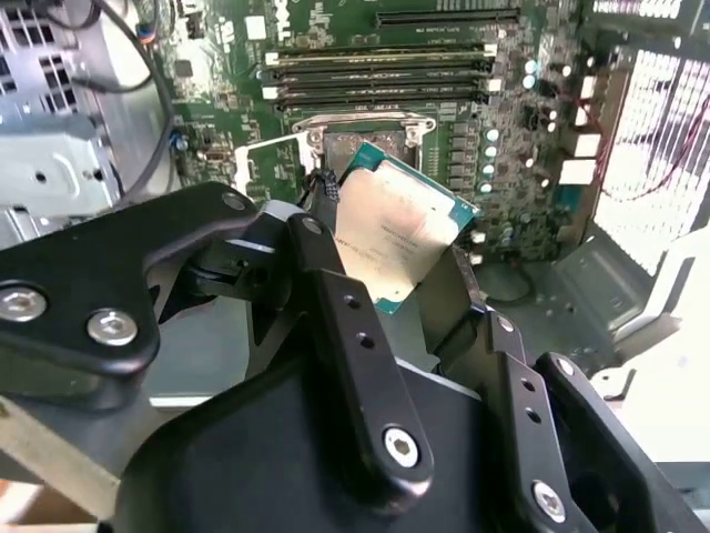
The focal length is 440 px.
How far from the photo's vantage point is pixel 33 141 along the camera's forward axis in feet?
0.792

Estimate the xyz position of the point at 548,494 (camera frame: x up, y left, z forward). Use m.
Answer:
(-0.037, -0.031, 0.070)

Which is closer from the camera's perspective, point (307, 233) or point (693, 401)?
point (307, 233)

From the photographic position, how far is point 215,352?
291 millimetres

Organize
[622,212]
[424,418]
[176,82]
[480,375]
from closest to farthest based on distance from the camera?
[424,418], [480,375], [622,212], [176,82]

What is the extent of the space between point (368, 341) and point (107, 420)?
4.4 cm

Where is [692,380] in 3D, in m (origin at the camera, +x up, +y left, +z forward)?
(-0.066, -0.192, 0.246)

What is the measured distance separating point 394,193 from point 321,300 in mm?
70

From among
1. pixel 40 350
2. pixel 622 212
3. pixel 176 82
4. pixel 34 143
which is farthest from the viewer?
pixel 176 82

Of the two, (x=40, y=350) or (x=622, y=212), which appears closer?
(x=40, y=350)

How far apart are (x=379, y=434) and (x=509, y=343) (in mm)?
65

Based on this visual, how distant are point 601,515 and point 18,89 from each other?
1.123 ft

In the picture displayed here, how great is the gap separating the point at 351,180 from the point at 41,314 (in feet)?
0.330

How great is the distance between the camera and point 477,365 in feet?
0.364

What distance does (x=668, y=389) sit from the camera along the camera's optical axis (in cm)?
24.6

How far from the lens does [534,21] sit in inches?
11.14

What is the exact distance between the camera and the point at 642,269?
10.17 inches

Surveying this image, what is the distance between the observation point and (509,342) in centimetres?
11.7

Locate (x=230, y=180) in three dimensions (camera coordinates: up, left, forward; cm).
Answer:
(6.4, 9.6, 34.0)

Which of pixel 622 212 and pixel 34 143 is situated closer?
pixel 34 143

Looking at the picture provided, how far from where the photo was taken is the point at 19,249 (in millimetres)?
67

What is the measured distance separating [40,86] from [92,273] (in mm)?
286

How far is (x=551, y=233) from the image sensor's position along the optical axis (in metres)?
0.359
